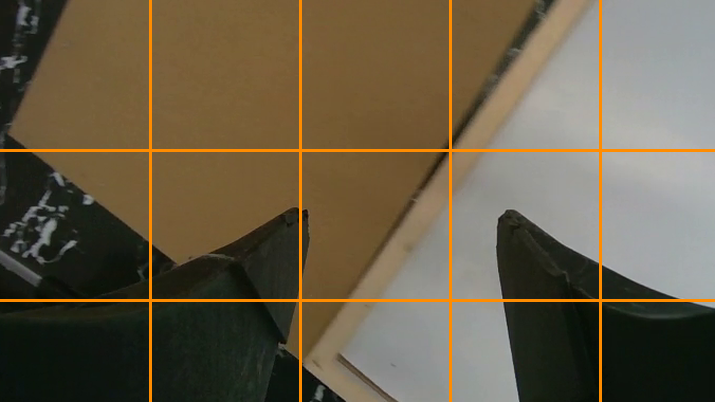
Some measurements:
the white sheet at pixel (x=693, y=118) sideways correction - 16.7 cm right
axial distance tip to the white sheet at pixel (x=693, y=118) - 10.7 cm
